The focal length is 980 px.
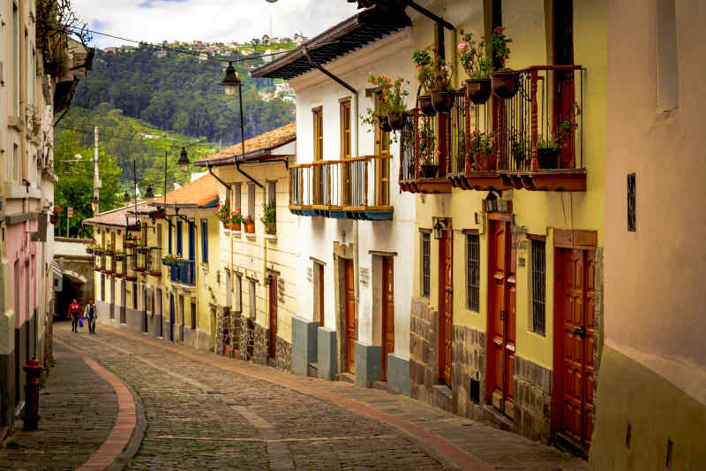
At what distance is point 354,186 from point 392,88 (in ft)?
7.84

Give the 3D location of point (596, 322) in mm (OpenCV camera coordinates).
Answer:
(2349, 835, 9422)

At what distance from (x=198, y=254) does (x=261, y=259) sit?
9544 millimetres

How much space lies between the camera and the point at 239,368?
25.0 metres

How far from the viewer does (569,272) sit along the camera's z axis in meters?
10.6

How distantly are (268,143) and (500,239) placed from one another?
1374 centimetres

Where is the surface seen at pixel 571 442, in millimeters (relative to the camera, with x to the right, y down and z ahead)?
(2295, 2170, 10250)

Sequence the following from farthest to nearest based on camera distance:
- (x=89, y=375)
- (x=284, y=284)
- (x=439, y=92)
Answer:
(x=284, y=284)
(x=89, y=375)
(x=439, y=92)

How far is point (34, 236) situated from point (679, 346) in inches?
446

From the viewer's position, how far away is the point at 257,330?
2827 cm

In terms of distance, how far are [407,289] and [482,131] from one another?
4.40 meters

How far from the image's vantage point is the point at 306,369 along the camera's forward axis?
74.9ft

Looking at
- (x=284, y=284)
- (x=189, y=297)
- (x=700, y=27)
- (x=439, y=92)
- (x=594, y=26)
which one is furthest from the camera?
(x=189, y=297)

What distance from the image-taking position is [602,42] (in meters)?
9.66

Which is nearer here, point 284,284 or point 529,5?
point 529,5

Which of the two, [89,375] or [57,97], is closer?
[89,375]

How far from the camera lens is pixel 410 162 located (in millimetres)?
15500

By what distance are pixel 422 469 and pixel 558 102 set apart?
4.11m

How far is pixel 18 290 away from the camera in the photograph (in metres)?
12.9

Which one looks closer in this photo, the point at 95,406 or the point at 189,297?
the point at 95,406

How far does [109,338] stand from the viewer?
136 feet

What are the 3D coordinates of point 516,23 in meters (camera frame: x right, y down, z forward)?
(1.99, -2.58, 11.88)

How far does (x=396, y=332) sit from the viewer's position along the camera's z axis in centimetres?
1753
